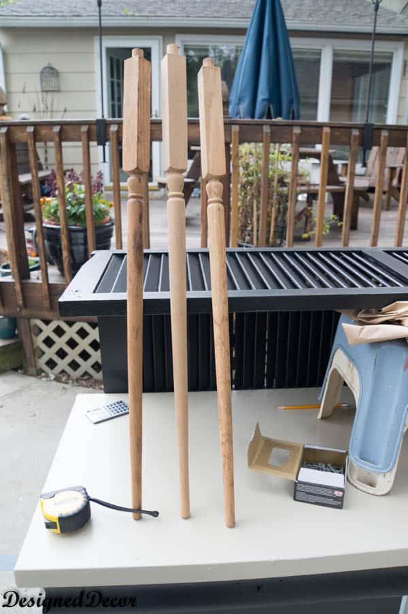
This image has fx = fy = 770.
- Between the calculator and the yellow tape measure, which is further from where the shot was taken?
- Farther: the calculator
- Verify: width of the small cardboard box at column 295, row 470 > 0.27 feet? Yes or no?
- yes
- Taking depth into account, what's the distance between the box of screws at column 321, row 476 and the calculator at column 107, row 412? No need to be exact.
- 2 feet or so.
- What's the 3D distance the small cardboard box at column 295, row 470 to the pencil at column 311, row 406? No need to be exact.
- Around 1 foot.
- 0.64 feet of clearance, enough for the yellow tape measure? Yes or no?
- yes
